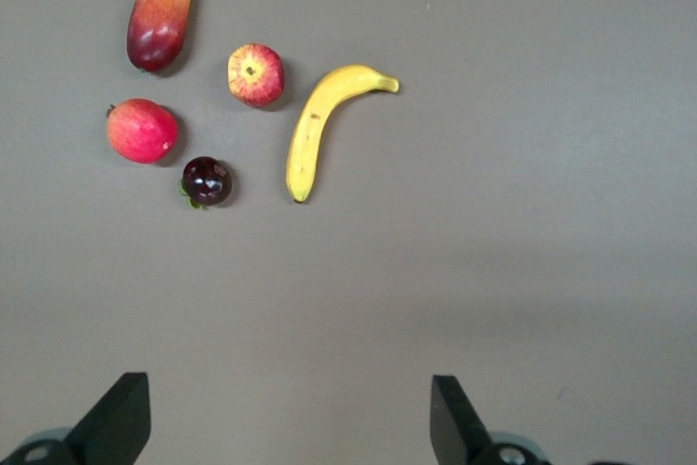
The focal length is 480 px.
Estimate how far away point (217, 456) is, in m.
0.650
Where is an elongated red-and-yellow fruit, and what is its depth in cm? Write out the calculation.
Location: (160, 10)
Opposite edges: (131, 15), (187, 26)
Size in pixels = √((187 − 131)² + (26 − 15)²) = 57 px
Actual size ≈ 6.4 cm
Depth = focal length × actual size / size in pixels = 480 × 6.4 / 57 = 53.9 cm
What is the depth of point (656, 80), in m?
0.587
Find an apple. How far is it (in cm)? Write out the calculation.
Location: (257, 80)
Opposite edges: (256, 43), (256, 106)
Size in pixels = 106 − 43 = 63 px
Actual size ≈ 7.1 cm
Depth = focal length × actual size / size in pixels = 480 × 7.1 / 63 = 54.1 cm
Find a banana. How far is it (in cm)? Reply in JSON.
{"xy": [344, 83], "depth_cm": 57.2}
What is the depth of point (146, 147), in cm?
56.3
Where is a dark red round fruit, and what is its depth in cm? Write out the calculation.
Location: (205, 176)
Opposite edges: (181, 181), (231, 181)
Size in pixels = 231 − 181 = 50 px
Actual size ≈ 5.9 cm
Depth = focal length × actual size / size in pixels = 480 × 5.9 / 50 = 56.6 cm
